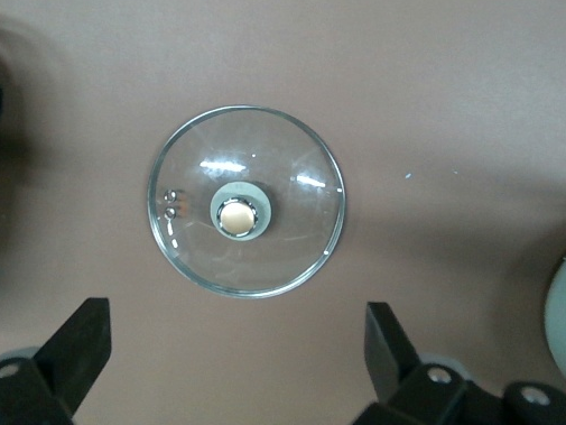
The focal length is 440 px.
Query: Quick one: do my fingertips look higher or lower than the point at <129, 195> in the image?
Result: lower
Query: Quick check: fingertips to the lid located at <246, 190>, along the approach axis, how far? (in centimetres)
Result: approximately 33.7 cm
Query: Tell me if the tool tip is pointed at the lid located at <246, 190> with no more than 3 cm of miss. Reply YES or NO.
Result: YES
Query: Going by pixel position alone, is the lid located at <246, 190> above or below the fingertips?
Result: above
